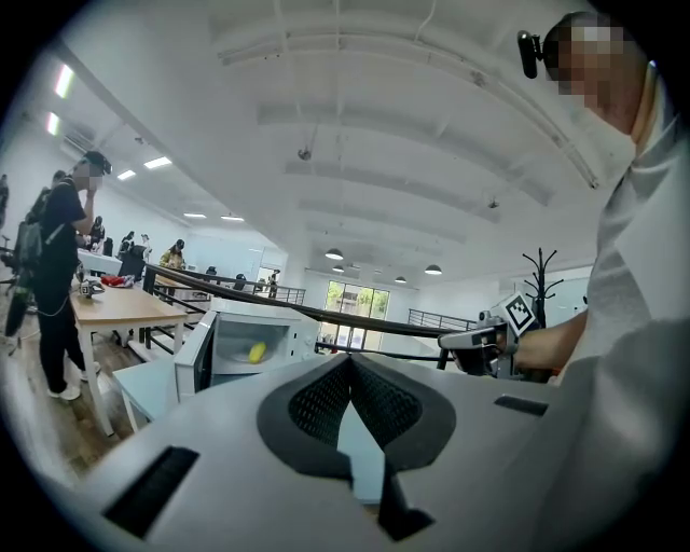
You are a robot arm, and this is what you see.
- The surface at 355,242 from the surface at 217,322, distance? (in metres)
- 5.51 m or so.
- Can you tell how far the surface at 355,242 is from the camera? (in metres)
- 5.74 m.
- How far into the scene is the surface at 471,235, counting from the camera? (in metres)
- Roughly 4.00 m.
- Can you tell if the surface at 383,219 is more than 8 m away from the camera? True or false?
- False.
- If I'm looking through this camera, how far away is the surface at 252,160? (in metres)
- About 2.10 m from the camera.
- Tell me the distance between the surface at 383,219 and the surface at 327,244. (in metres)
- My estimate is 2.59 m.
